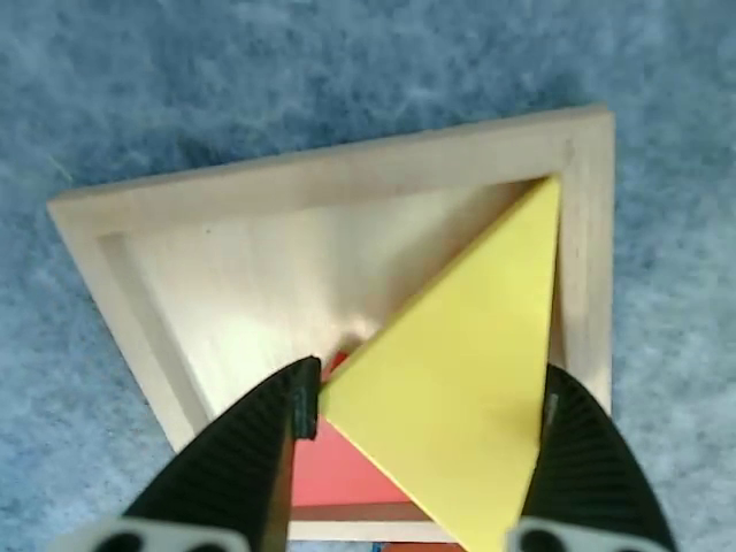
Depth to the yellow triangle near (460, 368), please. 10.7 cm.
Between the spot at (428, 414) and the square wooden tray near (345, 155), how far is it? It comes to 5.7 cm.
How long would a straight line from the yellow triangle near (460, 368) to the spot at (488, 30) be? They're about 6.5 cm apart.
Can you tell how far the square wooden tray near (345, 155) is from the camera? The camera is 10.3 cm from the square wooden tray near (345, 155).
